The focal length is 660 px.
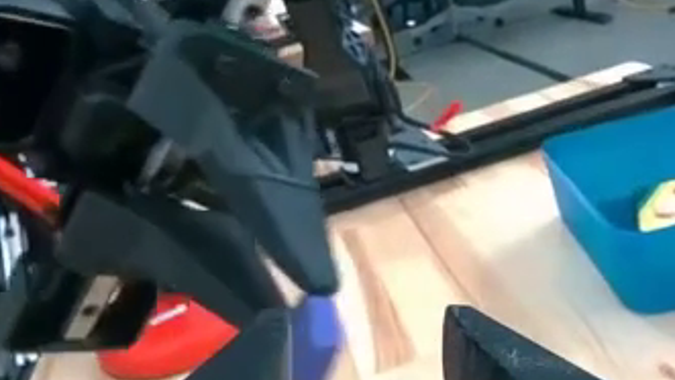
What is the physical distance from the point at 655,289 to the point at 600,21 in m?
4.249

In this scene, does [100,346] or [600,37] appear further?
[600,37]

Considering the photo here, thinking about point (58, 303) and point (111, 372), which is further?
point (111, 372)

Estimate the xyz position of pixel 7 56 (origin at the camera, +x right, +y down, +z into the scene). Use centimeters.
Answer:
(-9.4, -3.8, 18.9)

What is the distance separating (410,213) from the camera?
673 millimetres

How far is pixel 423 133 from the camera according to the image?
76.8cm

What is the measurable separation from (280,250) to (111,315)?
0.106 meters

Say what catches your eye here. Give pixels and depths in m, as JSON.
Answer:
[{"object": "stick", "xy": [315, 352], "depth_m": 0.146}]

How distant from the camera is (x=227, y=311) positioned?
18.2cm

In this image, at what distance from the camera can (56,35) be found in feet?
0.650

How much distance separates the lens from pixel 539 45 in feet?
13.587

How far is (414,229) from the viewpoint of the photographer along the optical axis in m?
0.639

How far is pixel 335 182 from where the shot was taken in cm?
74.0

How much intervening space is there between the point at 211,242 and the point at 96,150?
0.045 meters

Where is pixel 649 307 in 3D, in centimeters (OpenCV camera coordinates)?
(20.3, 7.7, 43.5)

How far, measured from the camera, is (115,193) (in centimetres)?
20.8

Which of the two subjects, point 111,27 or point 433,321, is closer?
point 111,27

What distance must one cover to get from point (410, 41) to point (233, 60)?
4.576 metres
